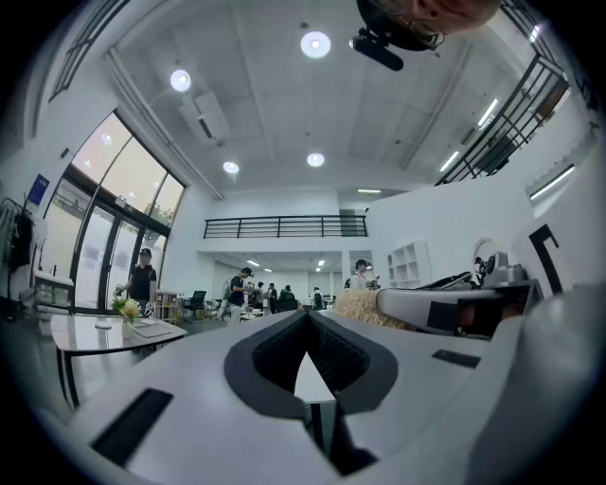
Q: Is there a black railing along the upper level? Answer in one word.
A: Yes
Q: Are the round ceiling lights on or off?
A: The round ceiling lights are on.
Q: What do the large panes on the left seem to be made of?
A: They seem to be made of glass.
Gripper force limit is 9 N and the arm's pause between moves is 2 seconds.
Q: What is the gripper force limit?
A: The gripper force limit is 9 N.
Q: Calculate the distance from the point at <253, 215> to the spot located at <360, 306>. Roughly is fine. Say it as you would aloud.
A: five hundred thirty-nine centimetres
